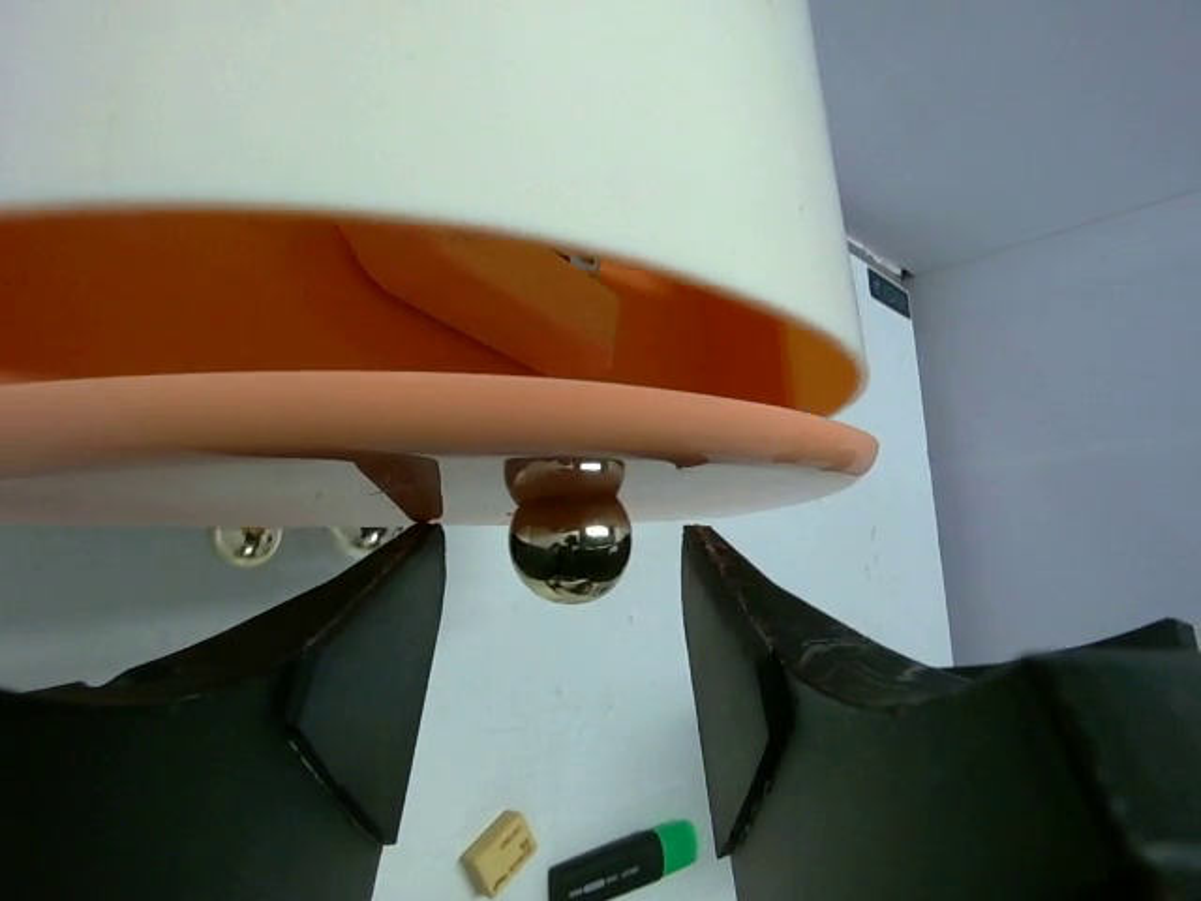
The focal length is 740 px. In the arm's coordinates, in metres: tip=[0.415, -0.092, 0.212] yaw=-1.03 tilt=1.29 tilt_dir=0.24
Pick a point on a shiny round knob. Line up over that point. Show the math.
Shiny round knob: at (569, 545)
Where the gripper would land: (205, 598)
Gap right in the image: about -0.020 m (measured in the arm's xy plane; from this camera angle, the point appears right of the landing spot)
Gap up in the image: about -0.006 m (measured in the arm's xy plane; from this camera angle, the point appears above the landing spot)
Image right, in the arm's axes = (cos(yaw), sin(yaw)) = (cos(-1.03), sin(-1.03)) = (0.515, -0.857)
Image up, in the arm's axes = (-sin(yaw), cos(yaw)) = (0.857, 0.515)
Move = gap right * image right + gap up * image up = -0.020 * (0.515, -0.857) + (-0.006) * (0.857, 0.515) = (-0.015, 0.014) m
New position = tip + move = (0.415, -0.092) + (-0.015, 0.014) = (0.400, -0.078) m
Distance to move = sqrt((-0.015)^2 + 0.014^2) = 0.021 m
Lined up to begin with (within 0.02 m)? 0.021 >= 0.02, so no
